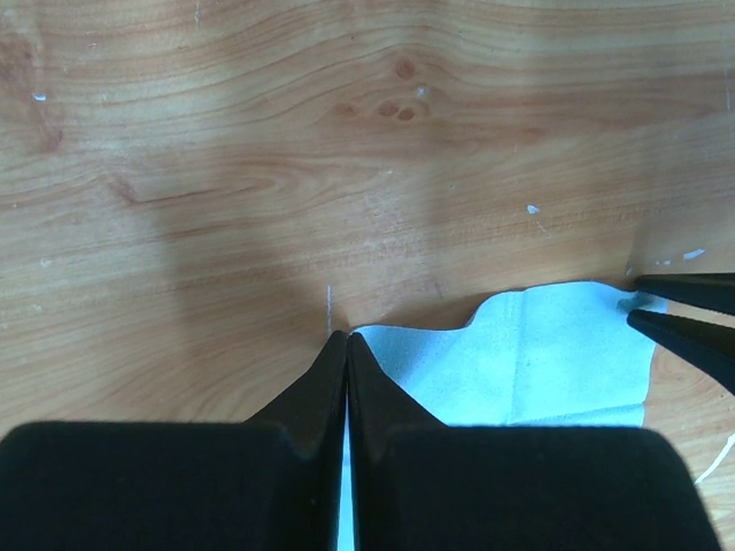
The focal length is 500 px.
The distance between the lens and point (399, 299) is 15 cm.
The camera sees point (621, 340) at a depth of 18 cm.
The z-distance from the camera to point (609, 33) is 14 cm.
The distance separating point (549, 505) and point (621, 340) is roughly 17 cm.
The range from the camera to point (106, 363) is 13 cm.
Of the two, point (614, 132) and point (549, 505), the farther is point (614, 132).
Along the camera's viewing axis, point (90, 471) is 3 cm out.
The vector from point (106, 363) to point (399, 299) has a length of 9 cm.
